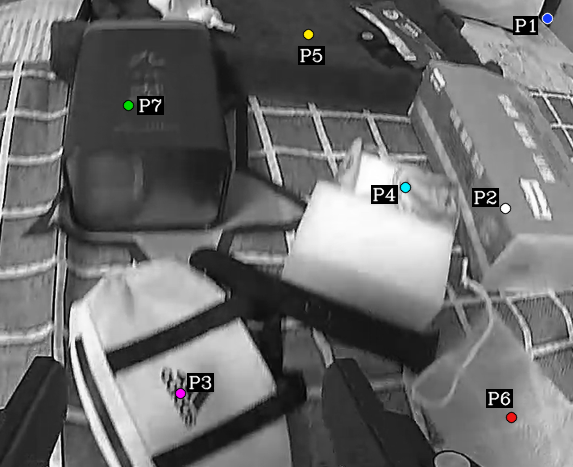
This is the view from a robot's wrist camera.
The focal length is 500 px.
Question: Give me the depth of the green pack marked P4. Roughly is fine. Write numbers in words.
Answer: twelve inches

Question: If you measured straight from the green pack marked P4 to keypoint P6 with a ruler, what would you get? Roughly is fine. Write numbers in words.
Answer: six inches

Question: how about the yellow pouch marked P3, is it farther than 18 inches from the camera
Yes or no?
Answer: no

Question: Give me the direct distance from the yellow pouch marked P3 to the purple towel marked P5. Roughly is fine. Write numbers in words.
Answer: thirteen inches

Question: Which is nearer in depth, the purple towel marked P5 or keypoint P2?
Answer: keypoint P2

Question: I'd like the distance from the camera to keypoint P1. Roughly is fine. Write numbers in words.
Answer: twenty-nine inches

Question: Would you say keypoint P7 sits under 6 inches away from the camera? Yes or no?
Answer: no

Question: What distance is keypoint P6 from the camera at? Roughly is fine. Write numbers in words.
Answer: nine inches

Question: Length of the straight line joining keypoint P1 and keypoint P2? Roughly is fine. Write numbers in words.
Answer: twenty-eight inches

